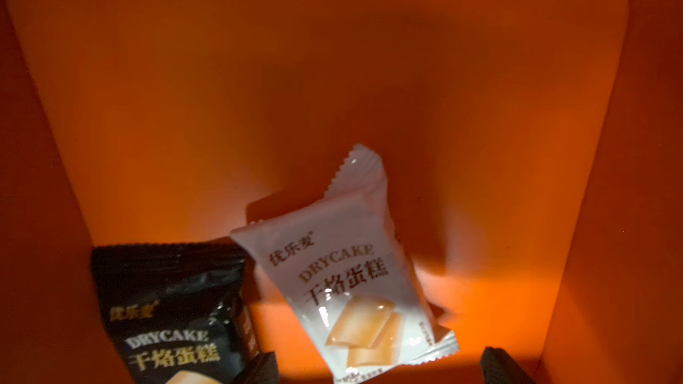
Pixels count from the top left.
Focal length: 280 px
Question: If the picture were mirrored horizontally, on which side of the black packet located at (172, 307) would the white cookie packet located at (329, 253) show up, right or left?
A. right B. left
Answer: B. left

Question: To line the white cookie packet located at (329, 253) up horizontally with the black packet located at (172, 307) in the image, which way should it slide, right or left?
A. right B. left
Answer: B. left

